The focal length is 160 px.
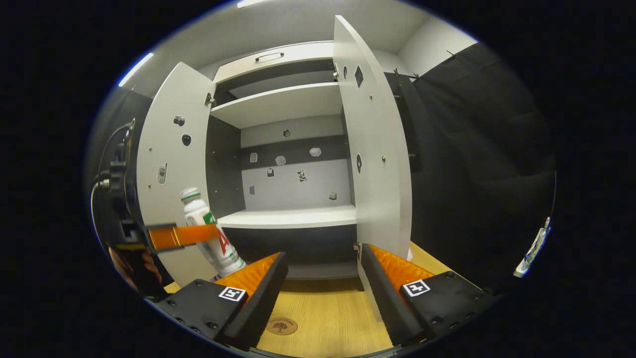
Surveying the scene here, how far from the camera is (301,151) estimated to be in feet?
2.612

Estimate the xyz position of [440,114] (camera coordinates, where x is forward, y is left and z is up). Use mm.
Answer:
(775, -868, 553)

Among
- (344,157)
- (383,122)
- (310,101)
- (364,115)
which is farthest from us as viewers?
(344,157)

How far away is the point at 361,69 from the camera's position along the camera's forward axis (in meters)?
0.198

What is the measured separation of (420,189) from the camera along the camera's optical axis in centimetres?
90.2

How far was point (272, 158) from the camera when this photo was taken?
2.602ft

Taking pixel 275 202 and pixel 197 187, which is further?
pixel 275 202

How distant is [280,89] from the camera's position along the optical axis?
1.352 ft

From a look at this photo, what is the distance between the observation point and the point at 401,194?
0.167 meters

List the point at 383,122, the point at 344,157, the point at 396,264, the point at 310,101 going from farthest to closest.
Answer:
the point at 344,157 → the point at 310,101 → the point at 383,122 → the point at 396,264

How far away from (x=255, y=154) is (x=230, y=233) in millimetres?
469

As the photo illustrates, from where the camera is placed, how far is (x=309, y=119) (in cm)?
77.6

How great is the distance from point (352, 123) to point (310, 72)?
1.258ft

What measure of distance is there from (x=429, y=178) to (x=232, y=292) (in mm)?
1163

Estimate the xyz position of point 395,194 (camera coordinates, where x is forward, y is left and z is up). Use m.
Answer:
(0.179, -0.095, -0.016)

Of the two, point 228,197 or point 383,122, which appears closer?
point 383,122

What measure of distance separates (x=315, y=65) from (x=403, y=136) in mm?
545

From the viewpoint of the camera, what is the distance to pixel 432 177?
0.891m

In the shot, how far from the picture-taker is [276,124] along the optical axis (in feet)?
2.548

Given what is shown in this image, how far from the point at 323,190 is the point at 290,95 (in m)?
0.533

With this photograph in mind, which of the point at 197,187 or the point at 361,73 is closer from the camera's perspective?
the point at 361,73

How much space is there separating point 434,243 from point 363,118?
49.03 inches

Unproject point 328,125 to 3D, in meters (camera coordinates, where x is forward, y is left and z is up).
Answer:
(0.776, -0.050, 0.338)
